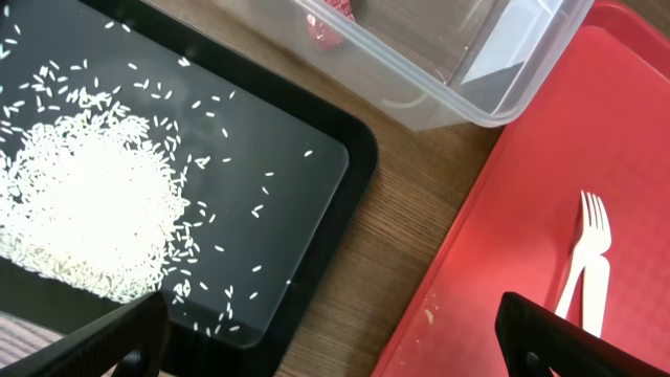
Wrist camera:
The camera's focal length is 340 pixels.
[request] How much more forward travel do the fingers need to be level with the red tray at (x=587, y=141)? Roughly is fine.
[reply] approx. 21 centimetres
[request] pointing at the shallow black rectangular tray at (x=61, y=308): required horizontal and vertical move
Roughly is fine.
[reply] left: 17 centimetres; down: 8 centimetres
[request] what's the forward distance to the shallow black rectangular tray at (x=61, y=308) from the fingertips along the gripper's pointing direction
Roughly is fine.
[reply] approx. 8 centimetres
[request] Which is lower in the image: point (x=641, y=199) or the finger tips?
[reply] the finger tips
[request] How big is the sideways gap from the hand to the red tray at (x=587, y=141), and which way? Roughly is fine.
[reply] right: 22 centimetres
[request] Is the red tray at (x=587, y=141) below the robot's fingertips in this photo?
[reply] no
